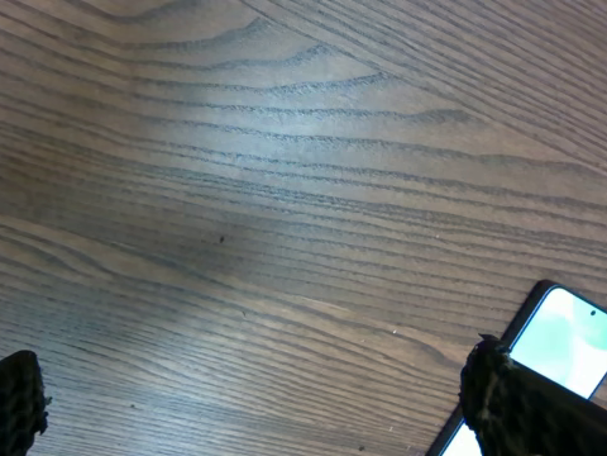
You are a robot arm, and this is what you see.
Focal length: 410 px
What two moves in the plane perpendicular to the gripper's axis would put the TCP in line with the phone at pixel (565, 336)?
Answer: right: 19.3 centimetres, then down: 9.2 centimetres
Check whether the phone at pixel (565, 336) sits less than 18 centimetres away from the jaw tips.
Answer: no
